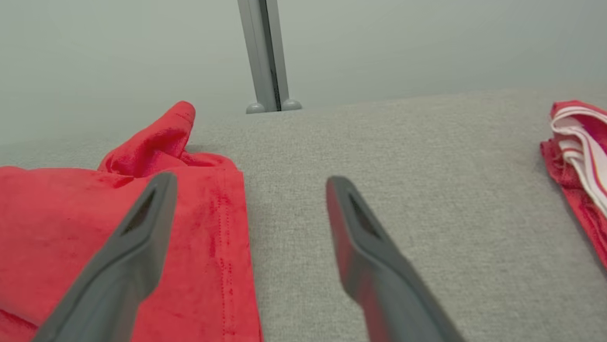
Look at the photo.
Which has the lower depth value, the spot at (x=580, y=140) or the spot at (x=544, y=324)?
spot at (x=544, y=324)

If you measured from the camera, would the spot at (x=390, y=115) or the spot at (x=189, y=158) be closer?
spot at (x=189, y=158)

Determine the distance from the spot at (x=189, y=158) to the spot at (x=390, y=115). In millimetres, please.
206

